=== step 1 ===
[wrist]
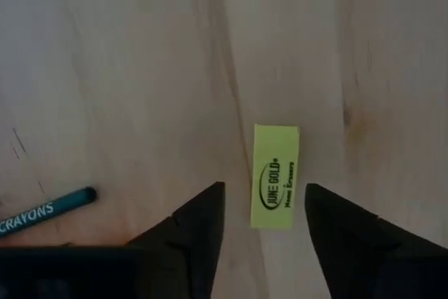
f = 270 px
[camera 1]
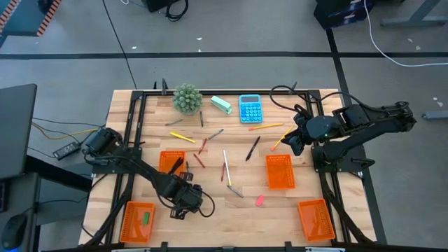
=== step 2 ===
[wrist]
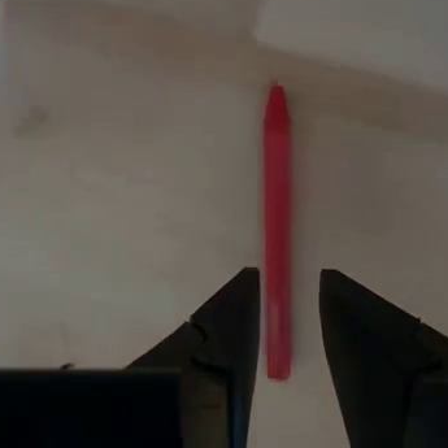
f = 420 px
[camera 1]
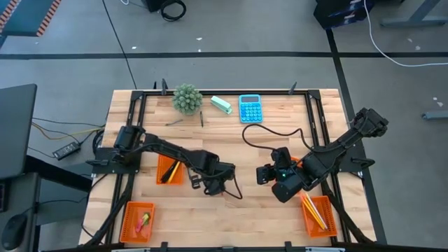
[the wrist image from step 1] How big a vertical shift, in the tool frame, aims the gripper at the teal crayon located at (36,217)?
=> down: 19 mm
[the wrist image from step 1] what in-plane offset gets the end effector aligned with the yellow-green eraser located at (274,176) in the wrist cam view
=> right: 4 mm, up: 1 mm
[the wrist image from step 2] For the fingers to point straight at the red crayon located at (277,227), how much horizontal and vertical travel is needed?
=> left: 5 mm, up: 9 mm
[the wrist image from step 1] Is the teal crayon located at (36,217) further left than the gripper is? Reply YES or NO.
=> YES
